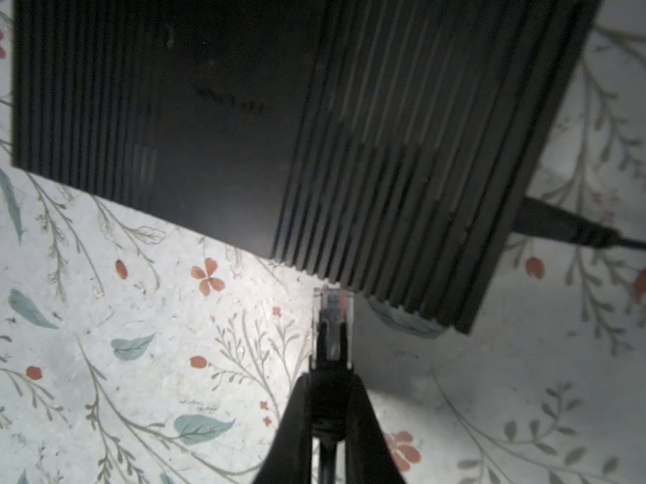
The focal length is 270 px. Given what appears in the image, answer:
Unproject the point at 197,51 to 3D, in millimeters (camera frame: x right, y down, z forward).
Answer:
(-31, -45, 68)

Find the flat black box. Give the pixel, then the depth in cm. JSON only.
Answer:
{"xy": [208, 105], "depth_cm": 7.0}

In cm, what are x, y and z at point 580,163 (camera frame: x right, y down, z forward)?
(7.1, -2.0, 7.2)

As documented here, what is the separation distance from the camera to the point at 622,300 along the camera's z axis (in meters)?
0.075

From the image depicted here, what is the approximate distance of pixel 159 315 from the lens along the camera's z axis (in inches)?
4.65

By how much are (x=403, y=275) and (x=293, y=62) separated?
0.052m

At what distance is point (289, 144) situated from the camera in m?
0.065

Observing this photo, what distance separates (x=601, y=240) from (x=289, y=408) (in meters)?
0.098

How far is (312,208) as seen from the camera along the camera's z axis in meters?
0.067

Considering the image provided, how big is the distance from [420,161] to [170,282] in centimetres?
10.5

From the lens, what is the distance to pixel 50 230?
0.411 feet

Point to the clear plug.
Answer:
[331, 319]

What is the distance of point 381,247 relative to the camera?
63mm

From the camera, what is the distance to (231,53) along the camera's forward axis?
0.214 ft

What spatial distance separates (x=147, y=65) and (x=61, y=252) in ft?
0.332

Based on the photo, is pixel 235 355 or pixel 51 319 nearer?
pixel 235 355

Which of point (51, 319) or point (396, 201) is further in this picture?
point (51, 319)

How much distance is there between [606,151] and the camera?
0.070 metres

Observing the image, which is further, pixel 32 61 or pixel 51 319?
pixel 51 319
